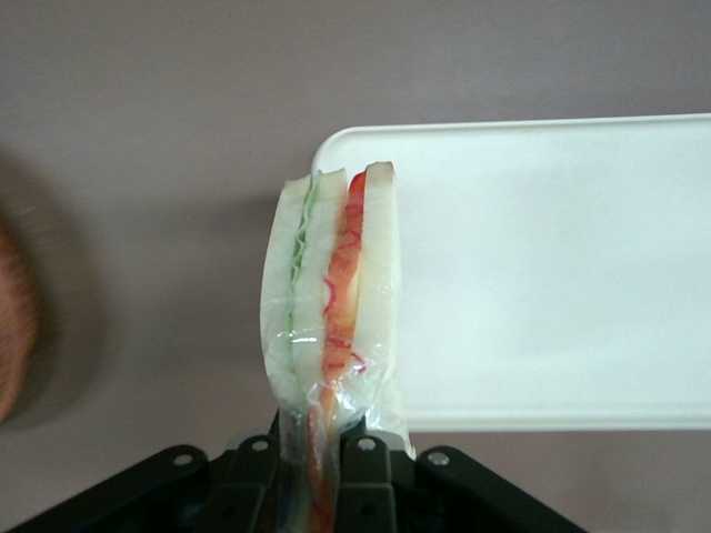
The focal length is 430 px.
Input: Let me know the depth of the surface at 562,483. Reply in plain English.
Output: Looks like 41.8cm.
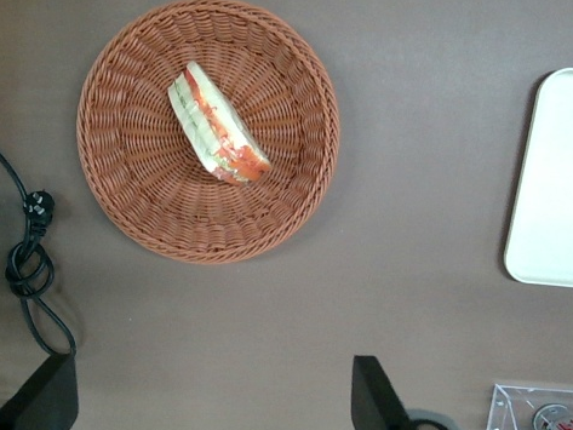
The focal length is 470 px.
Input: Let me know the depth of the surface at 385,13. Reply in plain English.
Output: Looks like 55.6cm.
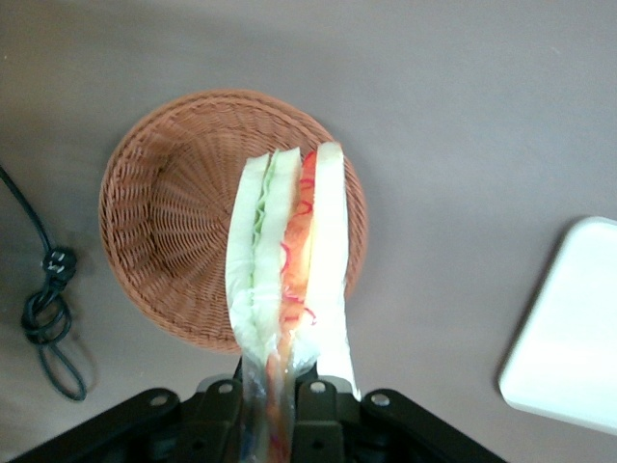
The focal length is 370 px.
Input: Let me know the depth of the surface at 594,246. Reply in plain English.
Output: Looks like 44.6cm.
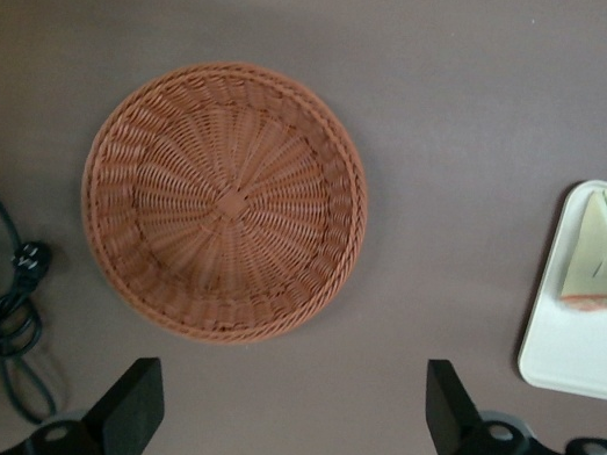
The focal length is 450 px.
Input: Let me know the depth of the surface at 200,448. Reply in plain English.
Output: Looks like 57.0cm.
